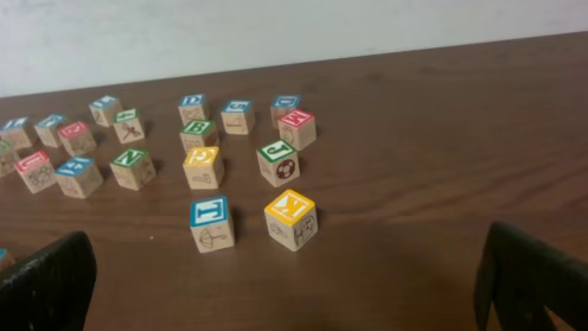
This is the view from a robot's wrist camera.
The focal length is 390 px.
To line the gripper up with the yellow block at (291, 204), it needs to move 0.007 m right.
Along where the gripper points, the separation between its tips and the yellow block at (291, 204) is 0.178 m.
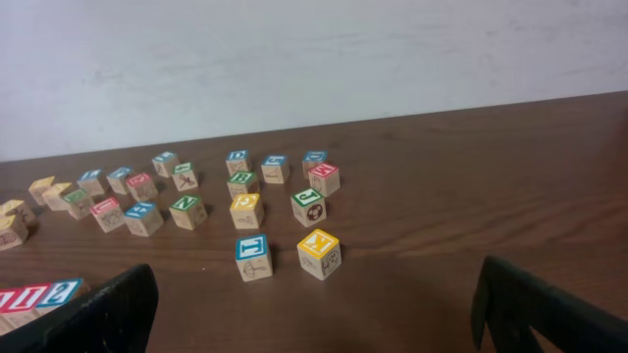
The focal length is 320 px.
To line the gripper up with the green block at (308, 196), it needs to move 0.005 m left.
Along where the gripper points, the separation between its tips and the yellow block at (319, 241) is 0.178 m.
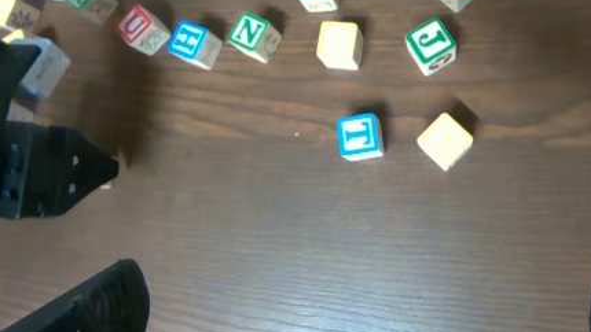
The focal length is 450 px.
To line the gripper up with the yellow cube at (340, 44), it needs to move 0.017 m left.
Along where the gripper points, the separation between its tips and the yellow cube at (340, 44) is 0.280 m.
